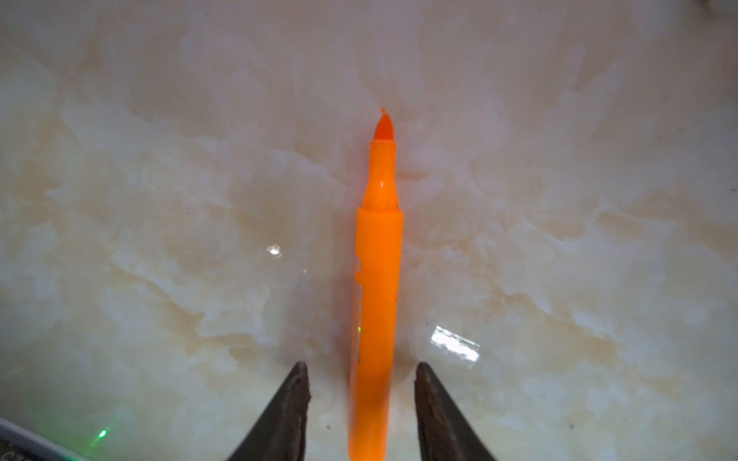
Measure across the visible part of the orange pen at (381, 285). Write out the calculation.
True span ≈ 1.4 cm
Edge pixels: (354, 284), (397, 286)
Apparent span = √((397 − 354)² + (286 − 284)²) = 43 px
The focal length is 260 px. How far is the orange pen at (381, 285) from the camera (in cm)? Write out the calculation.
Depth = focal length × true span ÷ apparent span = 260 × 1.4 ÷ 43 = 8.5 cm
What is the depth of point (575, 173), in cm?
8.4
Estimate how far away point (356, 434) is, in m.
0.094
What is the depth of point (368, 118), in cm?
8.3
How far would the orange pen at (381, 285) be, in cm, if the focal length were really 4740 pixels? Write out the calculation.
Depth = focal length × true span ÷ apparent span = 4740 × 1.4 ÷ 43 = 154.3 cm
